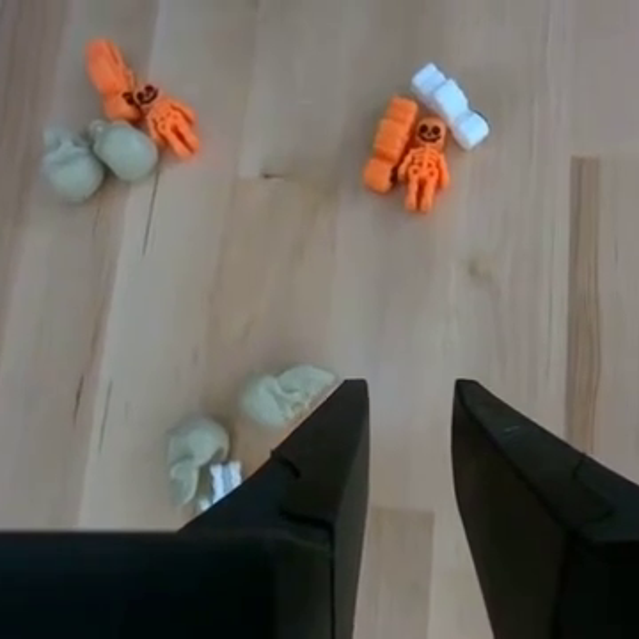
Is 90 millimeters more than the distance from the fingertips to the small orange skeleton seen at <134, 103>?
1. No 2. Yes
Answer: 1.
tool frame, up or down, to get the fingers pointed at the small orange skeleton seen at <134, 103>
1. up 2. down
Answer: 1.
